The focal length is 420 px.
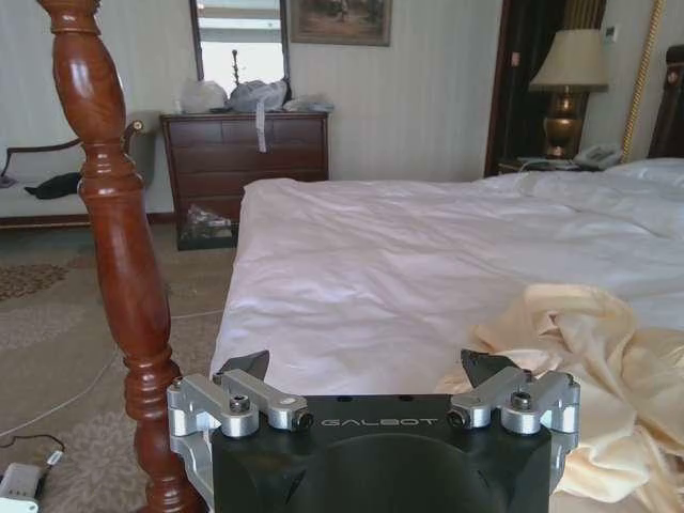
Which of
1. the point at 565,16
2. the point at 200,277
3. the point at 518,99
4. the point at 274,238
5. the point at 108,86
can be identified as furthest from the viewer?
the point at 518,99

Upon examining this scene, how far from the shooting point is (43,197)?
267.6cm

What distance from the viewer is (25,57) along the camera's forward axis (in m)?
3.03

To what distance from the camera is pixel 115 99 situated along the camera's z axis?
57.5 centimetres

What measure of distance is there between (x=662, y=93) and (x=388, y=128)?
2.02m

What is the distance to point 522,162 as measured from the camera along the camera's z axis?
2554 millimetres

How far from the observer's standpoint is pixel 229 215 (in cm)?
321.4

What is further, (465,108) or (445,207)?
(465,108)

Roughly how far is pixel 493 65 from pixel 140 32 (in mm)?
2905

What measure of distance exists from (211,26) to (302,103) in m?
0.92

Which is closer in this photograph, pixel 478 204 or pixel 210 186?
pixel 478 204

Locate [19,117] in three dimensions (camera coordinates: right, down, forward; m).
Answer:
(-2.443, -1.092, 3.143)

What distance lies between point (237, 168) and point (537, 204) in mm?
2279

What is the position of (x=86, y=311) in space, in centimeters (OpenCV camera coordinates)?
(-126.5, 24.4, 205.0)

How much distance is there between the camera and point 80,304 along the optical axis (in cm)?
212.7

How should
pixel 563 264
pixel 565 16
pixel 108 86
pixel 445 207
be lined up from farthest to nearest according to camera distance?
1. pixel 565 16
2. pixel 445 207
3. pixel 563 264
4. pixel 108 86

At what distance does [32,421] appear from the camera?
4.334 feet

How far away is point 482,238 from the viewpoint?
102.4 centimetres

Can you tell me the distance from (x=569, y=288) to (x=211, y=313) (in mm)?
1718

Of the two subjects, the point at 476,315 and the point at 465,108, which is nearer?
the point at 476,315

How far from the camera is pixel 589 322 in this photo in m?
0.54

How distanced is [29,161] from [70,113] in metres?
3.33

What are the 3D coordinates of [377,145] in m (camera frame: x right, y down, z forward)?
(0.303, -1.038, 3.765)
